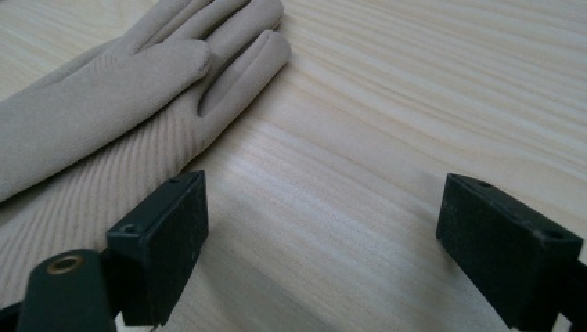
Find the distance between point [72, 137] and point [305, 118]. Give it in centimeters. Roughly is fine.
roughly 9 centimeters
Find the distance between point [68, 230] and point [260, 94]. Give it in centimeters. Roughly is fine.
roughly 9 centimeters
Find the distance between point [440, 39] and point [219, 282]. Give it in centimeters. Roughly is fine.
roughly 15 centimeters
